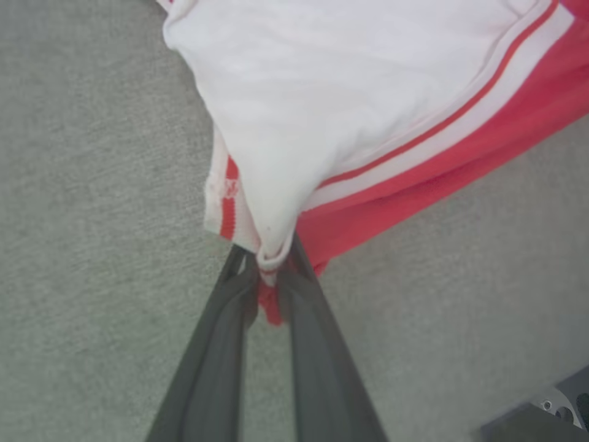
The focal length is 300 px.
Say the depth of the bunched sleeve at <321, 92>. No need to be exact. The distance from the camera to the bunched sleeve at <321, 92> is 13 cm.
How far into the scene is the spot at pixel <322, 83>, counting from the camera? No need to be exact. Judging by eye, the spot at pixel <322, 83> is 14 cm from the camera.
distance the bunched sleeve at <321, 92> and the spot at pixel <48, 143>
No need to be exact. The Euclidean distance from the bunched sleeve at <321, 92> to the spot at pixel <48, 143> measures 13 cm.
